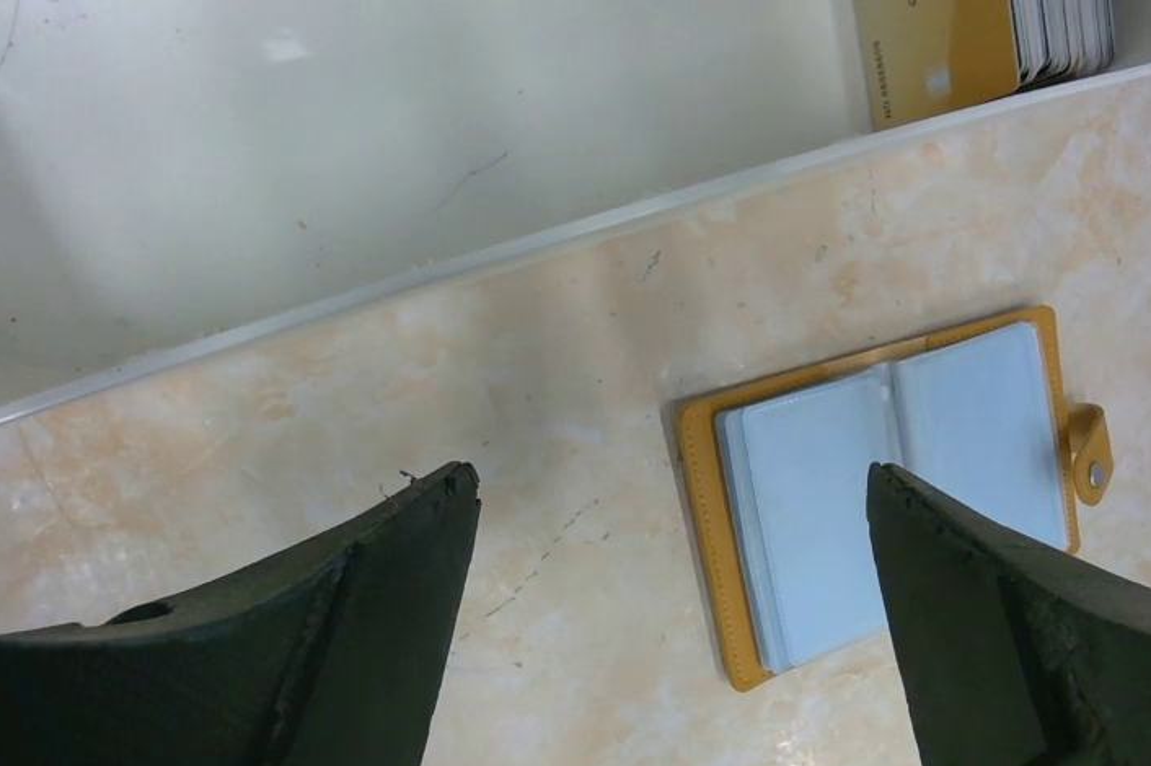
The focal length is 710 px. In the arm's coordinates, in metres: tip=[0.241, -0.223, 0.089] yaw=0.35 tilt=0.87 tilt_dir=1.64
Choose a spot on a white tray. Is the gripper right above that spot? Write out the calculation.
White tray: at (253, 163)
Spot straight below the gripper: (593, 442)
Gap right in the image ≈ -0.093 m
Gap up in the image ≈ 0.078 m
Image right, in the arm's axes = (cos(yaw), sin(yaw)) = (cos(0.35), sin(0.35)) = (0.939, 0.343)
Image up, in the arm's axes = (-sin(yaw), cos(yaw)) = (-0.343, 0.939)
Move = gap right × image right + gap up × image up = -0.093 × (0.939, 0.343) + 0.078 × (-0.343, 0.939) = (-0.114, 0.041) m
Goal = tip + move = (0.241, -0.223) + (-0.114, 0.041) = (0.127, -0.182) m
Length of the move = √((-0.114)² + 0.041²) = 0.121 m
Lined up (within 0.02 m)? 0.121 ≥ 0.02, so no
